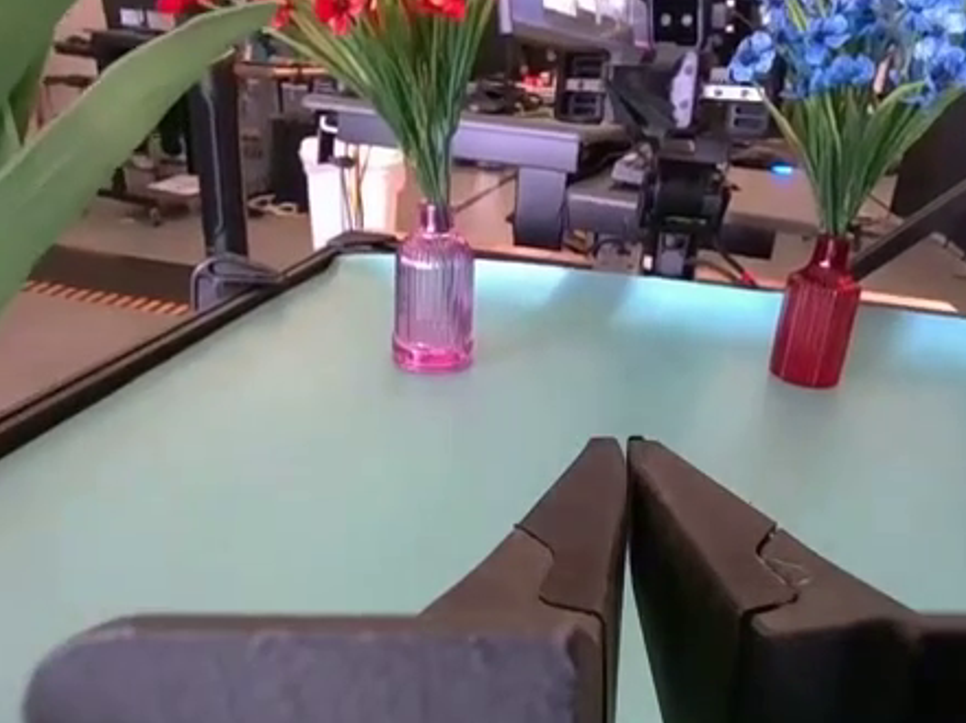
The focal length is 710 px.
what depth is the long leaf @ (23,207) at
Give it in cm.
13.9 centimetres
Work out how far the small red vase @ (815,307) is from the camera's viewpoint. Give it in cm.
57.0 centimetres
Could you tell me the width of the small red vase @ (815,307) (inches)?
2.2 inches
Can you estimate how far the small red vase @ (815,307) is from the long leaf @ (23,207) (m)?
0.531 metres
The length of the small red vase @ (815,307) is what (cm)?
12.3 centimetres
